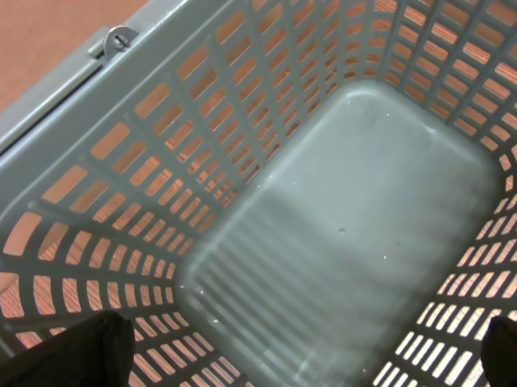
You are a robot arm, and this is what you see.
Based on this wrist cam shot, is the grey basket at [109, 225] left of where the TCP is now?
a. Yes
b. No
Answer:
a.
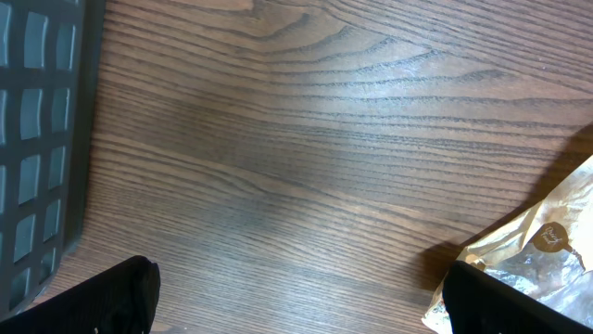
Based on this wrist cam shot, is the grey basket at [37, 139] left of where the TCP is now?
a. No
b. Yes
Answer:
b.
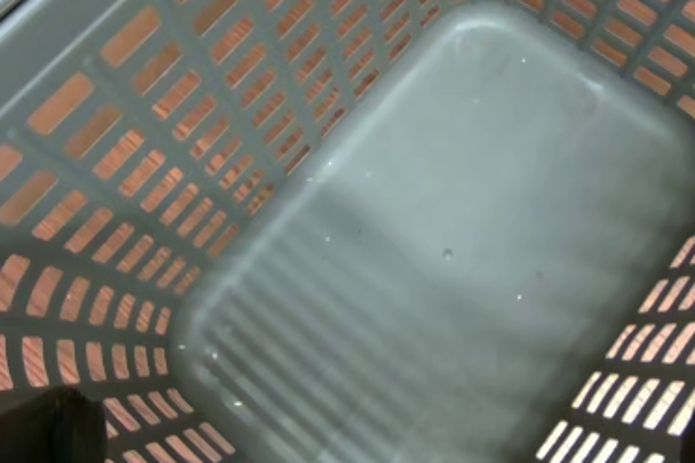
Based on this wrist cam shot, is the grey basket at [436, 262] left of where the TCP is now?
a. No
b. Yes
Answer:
a.
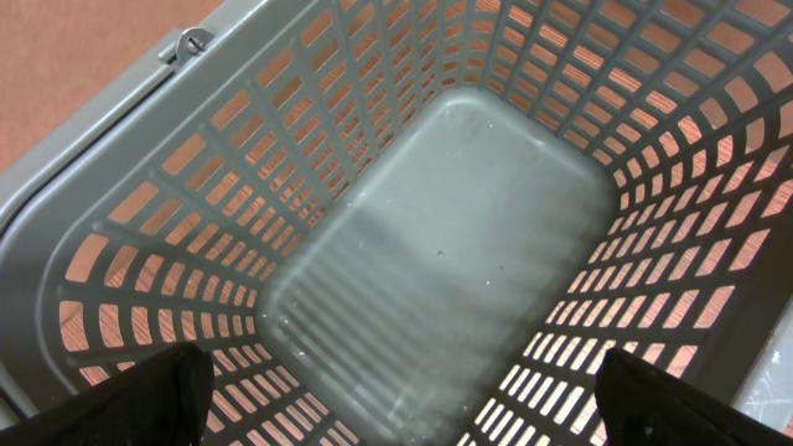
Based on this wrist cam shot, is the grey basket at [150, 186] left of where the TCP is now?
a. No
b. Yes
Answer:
b.
